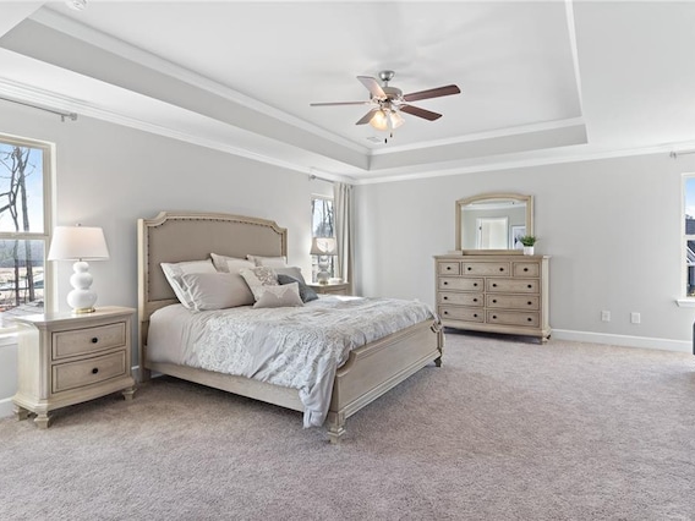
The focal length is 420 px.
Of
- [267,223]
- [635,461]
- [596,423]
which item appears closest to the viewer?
[635,461]

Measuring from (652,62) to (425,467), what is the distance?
297cm

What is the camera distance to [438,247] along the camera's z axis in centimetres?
647

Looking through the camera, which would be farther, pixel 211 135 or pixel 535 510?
pixel 211 135

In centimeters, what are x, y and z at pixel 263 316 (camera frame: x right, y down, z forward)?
(-66, 43, 325)

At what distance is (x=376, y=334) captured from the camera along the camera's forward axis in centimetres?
313

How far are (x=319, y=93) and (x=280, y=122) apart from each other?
83cm

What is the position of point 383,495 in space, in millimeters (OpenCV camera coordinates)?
(175, 1154, 2052)

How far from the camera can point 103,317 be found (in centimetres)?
311

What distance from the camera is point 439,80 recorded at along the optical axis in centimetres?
376

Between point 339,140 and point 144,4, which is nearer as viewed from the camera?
point 144,4

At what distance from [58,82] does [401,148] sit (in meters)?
4.28

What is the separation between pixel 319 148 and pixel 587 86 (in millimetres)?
3057

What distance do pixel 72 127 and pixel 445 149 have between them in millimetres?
4364

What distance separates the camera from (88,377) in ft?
9.98

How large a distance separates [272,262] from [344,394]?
244 centimetres

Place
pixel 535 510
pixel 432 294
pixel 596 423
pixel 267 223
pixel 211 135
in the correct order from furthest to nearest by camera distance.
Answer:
pixel 432 294 > pixel 267 223 > pixel 211 135 > pixel 596 423 > pixel 535 510

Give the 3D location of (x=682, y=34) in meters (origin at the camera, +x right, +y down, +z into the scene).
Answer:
(1.93, -1.30, 2.46)

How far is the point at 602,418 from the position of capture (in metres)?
2.98

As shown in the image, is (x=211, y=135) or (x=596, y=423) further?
(x=211, y=135)

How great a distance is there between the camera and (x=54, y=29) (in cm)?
274

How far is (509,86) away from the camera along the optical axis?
12.9 ft

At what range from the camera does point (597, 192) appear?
17.7ft
